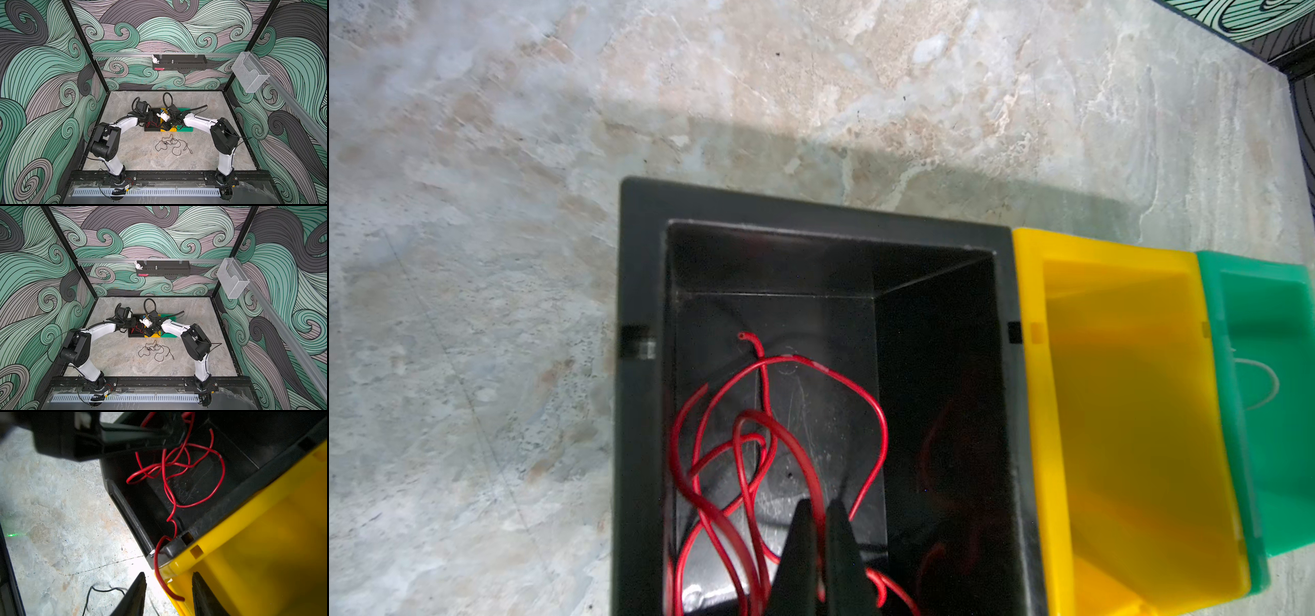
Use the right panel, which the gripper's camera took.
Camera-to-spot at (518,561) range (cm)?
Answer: 12
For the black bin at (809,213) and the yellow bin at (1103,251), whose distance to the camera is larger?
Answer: yellow bin
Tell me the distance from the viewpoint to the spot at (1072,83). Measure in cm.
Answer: 27
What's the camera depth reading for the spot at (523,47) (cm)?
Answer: 14
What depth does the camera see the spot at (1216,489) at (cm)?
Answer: 15
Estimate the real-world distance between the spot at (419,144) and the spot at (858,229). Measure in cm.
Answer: 16
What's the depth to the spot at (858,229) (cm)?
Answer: 10
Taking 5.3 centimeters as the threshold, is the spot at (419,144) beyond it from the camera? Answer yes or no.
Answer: yes
